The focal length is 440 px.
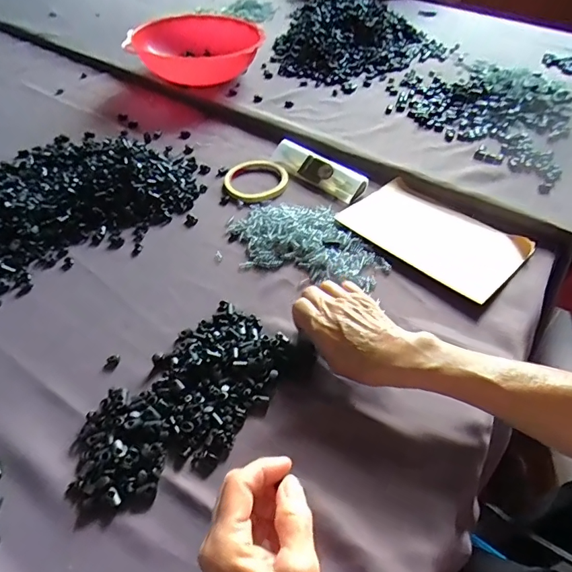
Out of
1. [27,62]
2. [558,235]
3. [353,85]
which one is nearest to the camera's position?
[558,235]

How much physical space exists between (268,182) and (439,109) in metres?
0.372

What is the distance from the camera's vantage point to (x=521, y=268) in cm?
53.6

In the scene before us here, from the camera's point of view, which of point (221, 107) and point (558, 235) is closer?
point (558, 235)

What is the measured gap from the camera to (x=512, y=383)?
0.346m

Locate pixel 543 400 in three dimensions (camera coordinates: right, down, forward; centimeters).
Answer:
(19.9, 8.9, 33.9)

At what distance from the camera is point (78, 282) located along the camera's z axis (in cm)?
49.1

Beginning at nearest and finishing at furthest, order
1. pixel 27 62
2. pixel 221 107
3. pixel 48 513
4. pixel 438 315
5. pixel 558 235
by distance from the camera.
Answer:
pixel 48 513 < pixel 438 315 < pixel 558 235 < pixel 221 107 < pixel 27 62

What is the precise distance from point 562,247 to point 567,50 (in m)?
0.799

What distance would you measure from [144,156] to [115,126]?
19.6 cm

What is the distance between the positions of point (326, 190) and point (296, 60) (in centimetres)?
43.6

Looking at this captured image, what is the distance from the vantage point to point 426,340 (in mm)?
372

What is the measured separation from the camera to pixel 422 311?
0.480 m

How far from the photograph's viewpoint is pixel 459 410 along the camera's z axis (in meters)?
0.385

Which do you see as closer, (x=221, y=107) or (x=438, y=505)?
(x=438, y=505)

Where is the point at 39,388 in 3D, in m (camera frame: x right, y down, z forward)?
(-0.224, 0.093, 0.395)

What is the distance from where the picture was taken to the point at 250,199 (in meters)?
0.609

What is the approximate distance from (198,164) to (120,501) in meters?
0.502

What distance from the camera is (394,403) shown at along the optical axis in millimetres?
401

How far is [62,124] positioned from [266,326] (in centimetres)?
57.2

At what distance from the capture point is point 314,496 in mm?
336

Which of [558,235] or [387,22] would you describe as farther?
[387,22]

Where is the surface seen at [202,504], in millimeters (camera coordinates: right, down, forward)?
(-63, 165, 330)
